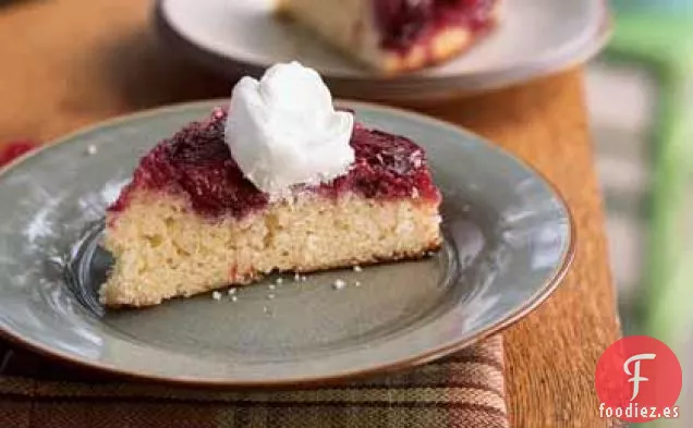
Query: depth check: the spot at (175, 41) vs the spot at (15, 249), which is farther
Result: The spot at (175, 41)
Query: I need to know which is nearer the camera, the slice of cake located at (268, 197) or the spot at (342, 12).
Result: The slice of cake located at (268, 197)
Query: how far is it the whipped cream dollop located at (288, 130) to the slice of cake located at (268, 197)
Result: Approximately 24 mm
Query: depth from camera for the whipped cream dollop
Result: Approximately 657 mm
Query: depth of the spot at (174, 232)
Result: Approximately 665 mm
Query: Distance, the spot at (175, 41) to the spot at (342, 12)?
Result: Approximately 73 mm
